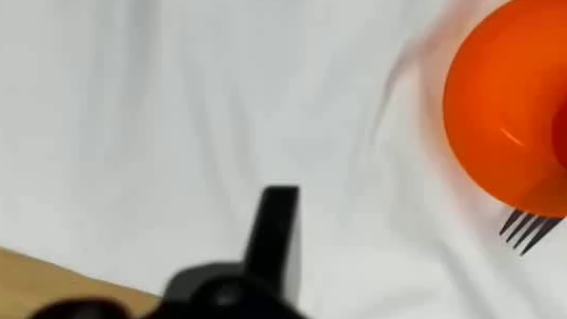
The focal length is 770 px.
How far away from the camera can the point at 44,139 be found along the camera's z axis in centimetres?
48.5

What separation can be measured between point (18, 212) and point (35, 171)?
0.034 metres

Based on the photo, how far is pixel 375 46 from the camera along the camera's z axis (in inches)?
16.24

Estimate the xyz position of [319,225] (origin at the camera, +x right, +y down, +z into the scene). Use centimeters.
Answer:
(2.2, 4.0, 46.7)

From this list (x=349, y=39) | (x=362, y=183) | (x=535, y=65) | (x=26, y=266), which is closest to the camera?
(x=535, y=65)

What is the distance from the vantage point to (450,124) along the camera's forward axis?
391 mm

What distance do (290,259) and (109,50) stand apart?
13.31 inches

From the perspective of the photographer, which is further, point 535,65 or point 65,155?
point 65,155

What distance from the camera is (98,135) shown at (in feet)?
1.559

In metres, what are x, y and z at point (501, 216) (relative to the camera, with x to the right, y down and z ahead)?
(0.126, 0.033, 0.437)

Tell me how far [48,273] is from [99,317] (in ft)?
1.461

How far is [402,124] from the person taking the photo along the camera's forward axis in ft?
1.402

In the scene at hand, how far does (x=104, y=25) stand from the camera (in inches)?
17.50

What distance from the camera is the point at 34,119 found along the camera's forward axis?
0.481 metres

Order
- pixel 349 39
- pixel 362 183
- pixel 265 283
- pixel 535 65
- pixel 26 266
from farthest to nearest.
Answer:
pixel 26 266 → pixel 362 183 → pixel 349 39 → pixel 535 65 → pixel 265 283

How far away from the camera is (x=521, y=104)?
1.273 feet

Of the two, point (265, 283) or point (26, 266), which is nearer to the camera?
point (265, 283)

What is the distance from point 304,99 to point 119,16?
0.112 meters

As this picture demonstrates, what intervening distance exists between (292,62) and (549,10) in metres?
0.143

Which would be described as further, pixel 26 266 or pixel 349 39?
pixel 26 266

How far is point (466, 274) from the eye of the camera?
0.458 m

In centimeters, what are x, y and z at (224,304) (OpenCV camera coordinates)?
(-0.8, 2.1, 11.2)

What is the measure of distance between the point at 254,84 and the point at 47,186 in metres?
0.153
